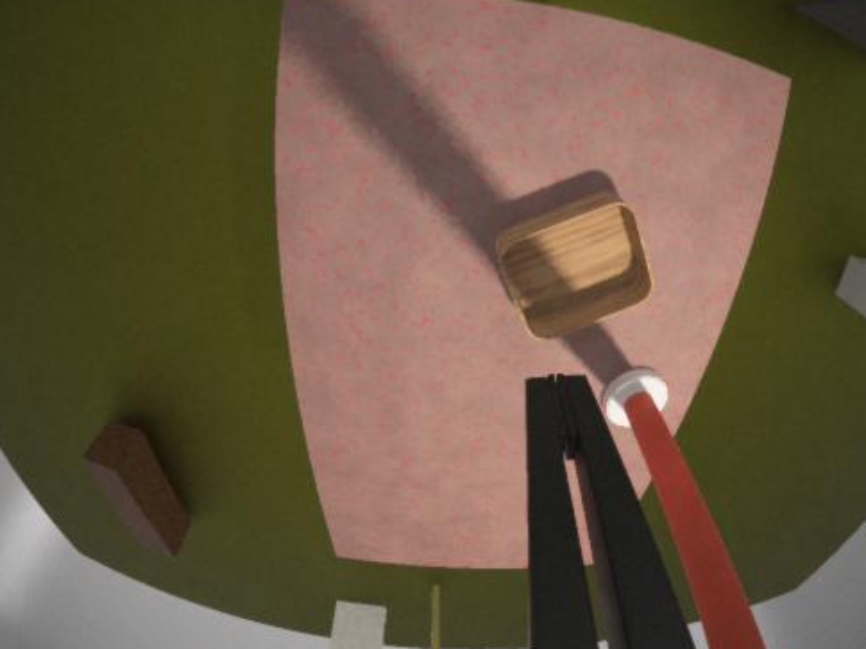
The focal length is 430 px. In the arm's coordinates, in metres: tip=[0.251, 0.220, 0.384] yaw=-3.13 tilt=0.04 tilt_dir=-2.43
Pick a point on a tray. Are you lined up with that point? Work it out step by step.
Tray: pixel (575, 265)
Where the gripper would land: (493, 176)
Gap right in the image ≈ 0.086 m
Gap up in the image ≈ -0.103 m
Image right, in the arm's axes = (cos(yaw), sin(yaw)) = (cos(-3.13), sin(-3.13)) = (-1.000, -0.012)
Image up, in the arm's axes = (-sin(yaw), cos(yaw)) = (0.012, -1.000)
Move = gap right × image right + gap up × image up = 0.086 × (-1.000, -0.012) + (-0.103) × (0.012, -1.000) = (-0.087, 0.102) m
Target = tip + move = (0.251, 0.220) + (-0.087, 0.102) = (0.164, 0.322) m
Length of the move = √((-0.087)² + 0.102²) = 0.134 m
Lined up (within 0.02 m)? 0.134 ≥ 0.02, so no
